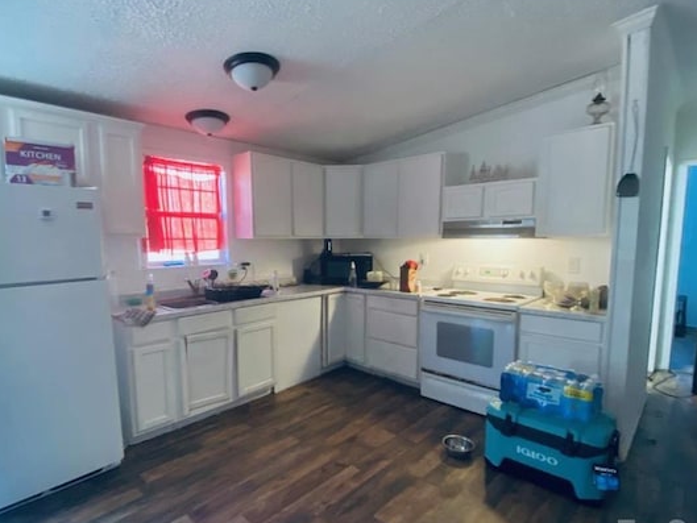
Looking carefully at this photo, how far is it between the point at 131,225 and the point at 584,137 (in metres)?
3.27

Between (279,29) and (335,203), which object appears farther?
(335,203)

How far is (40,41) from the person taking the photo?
1923mm

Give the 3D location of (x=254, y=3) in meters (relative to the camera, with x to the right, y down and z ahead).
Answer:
(-0.45, -1.21, 1.84)

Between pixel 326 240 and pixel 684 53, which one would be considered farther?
pixel 326 240

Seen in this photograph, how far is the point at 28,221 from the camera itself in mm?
1918

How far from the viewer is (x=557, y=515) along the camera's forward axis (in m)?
1.94

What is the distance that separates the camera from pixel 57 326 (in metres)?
2.01

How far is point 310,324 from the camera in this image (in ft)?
12.2

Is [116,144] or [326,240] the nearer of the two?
[116,144]

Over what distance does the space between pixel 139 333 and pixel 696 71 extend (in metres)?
4.52

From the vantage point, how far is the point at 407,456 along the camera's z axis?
2458 millimetres

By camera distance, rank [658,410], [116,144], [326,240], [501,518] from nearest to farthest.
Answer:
[501,518]
[116,144]
[658,410]
[326,240]

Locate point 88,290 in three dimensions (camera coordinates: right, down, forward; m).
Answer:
(-1.50, 0.17, 2.12)

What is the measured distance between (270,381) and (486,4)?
3.11 m

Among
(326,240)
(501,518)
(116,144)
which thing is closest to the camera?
(501,518)

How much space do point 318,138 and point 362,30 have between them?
1790mm

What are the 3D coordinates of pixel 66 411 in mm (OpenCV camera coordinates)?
(-1605, 856, 2048)

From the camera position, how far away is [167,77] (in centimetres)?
239

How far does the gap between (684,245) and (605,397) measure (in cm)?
430

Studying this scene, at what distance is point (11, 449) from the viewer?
1864 millimetres

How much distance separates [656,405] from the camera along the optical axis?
10.8 ft

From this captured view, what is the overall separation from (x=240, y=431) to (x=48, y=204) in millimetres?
1936
